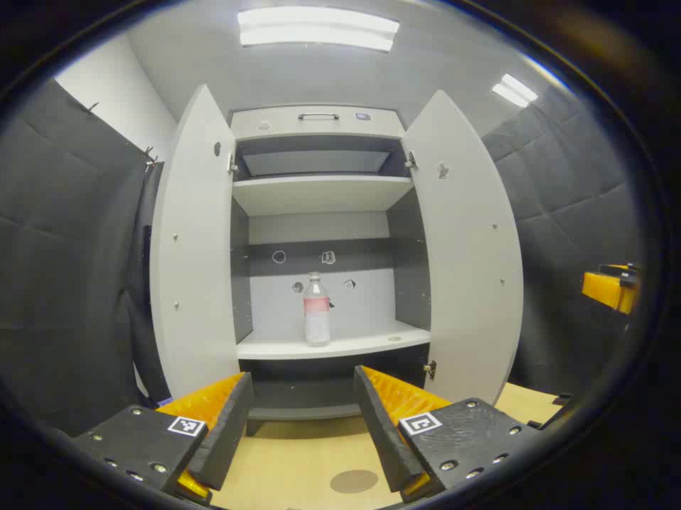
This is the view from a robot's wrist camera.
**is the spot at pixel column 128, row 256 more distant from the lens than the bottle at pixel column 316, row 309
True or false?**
true

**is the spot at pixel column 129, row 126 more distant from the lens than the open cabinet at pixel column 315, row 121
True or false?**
true

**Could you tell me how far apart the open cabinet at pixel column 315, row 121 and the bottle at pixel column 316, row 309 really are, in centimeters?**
about 61.2 cm

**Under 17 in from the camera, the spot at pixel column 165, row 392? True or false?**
false

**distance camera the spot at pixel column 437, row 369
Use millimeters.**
about 466 mm

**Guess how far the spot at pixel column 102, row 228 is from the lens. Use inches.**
about 23.8 in

